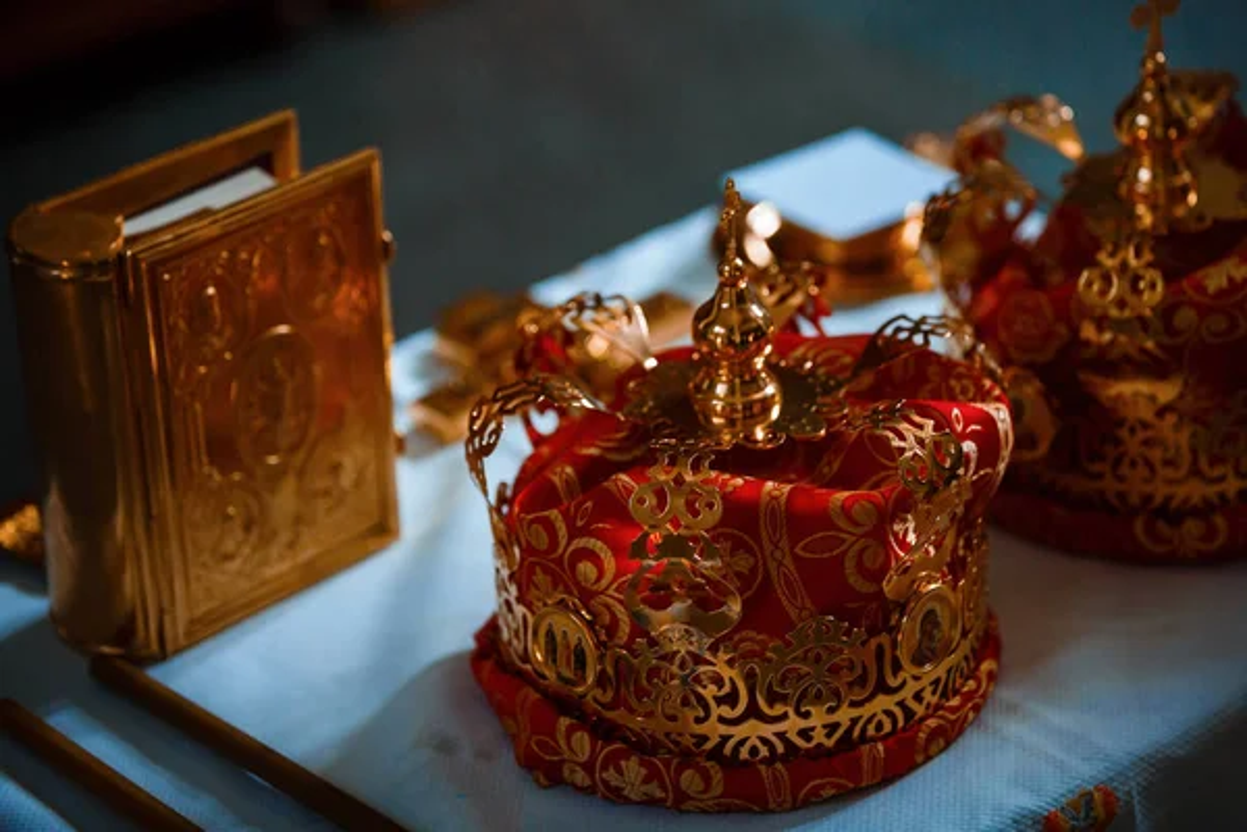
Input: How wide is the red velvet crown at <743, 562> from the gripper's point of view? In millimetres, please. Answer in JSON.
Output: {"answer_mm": 223}
